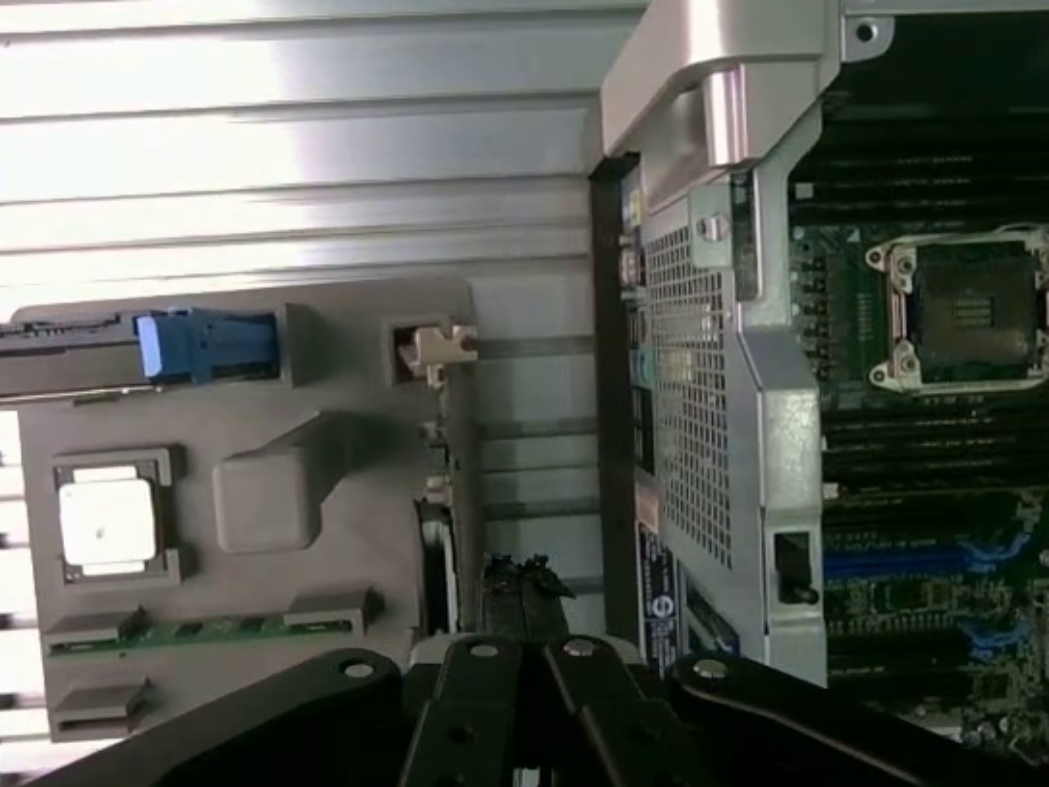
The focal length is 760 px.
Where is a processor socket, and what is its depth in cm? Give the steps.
Location: (982, 311)
Edge pixels: (977, 234), (983, 392)
Size in pixels = √((983 − 977)² + (392 − 234)²) = 158 px
Real size ≈ 7.5 cm
Depth = focal length × real size / size in pixels = 760 × 7.5 / 158 = 36.1 cm
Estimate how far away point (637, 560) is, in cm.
35.8
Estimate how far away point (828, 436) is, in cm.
35.5
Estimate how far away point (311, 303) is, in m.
0.36
